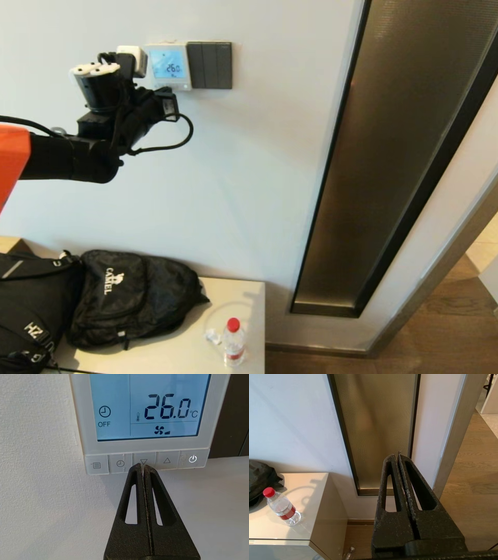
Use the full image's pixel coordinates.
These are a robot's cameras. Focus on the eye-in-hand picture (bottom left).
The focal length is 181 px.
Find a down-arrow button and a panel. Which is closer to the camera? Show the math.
Down-arrow button: at (144, 460), depth ≈ 12.0 cm
Panel: at (80, 415), depth ≈ 9.9 cm
Depths: 9.9 < 12.0
Answer: panel
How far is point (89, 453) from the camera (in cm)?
11.3
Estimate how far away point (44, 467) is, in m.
0.133
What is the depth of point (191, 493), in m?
0.157
